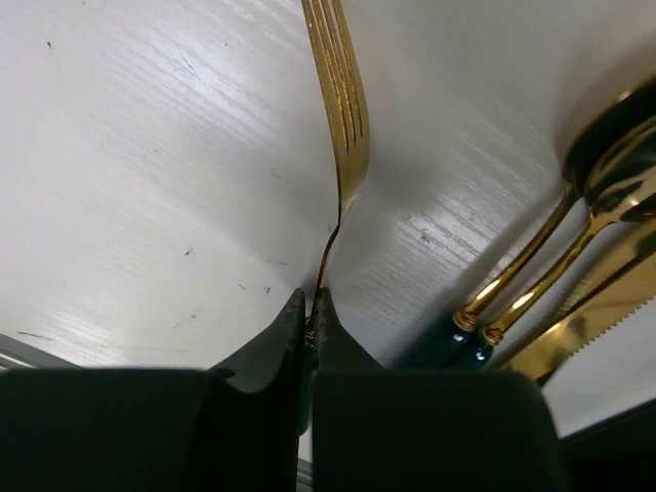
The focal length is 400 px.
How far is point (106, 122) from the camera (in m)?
0.119
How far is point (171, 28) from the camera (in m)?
0.101
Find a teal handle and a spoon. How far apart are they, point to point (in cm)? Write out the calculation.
Teal handle: pixel (447, 340), depth ≈ 15.3 cm
Spoon: pixel (620, 189), depth ≈ 10.0 cm
Offset in the image plane ≈ 5.7 cm
Depth offset = 15.3 - 10.0 = 5.3 cm
Distance = √(offset in the image plane² + depth offset²) = √(5.7² + 5.3²) = 7.8 cm
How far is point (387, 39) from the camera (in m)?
0.096
